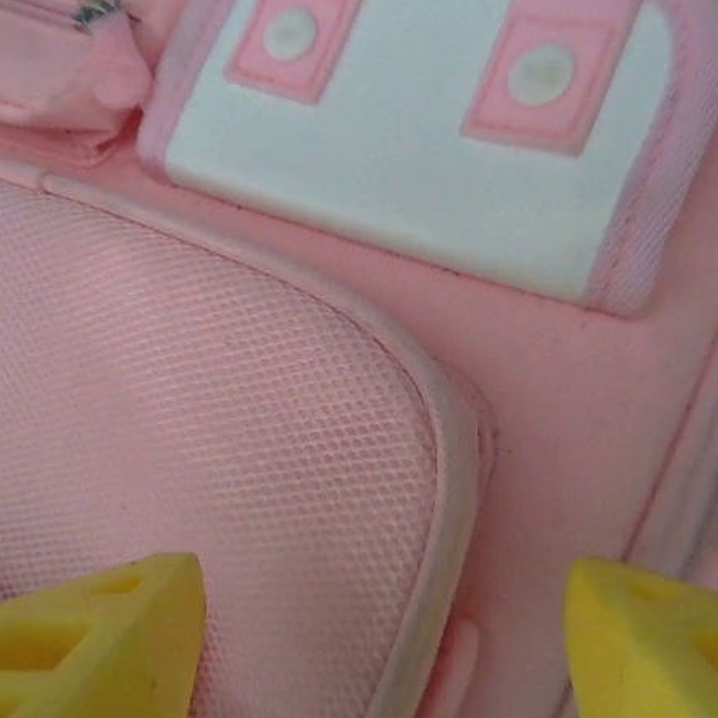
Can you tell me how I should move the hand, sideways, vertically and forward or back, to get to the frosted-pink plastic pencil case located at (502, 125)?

2 cm to the right, then 6 cm up, then 6 cm forward

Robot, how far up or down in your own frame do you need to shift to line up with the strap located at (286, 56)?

7 cm up

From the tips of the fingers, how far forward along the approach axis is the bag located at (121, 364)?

approximately 5 cm

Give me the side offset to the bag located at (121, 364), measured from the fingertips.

5 cm to the left

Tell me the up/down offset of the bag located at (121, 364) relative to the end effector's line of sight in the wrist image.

1 cm up

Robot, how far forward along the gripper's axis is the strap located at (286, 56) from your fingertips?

approximately 9 cm

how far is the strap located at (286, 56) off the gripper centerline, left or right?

2 cm to the left

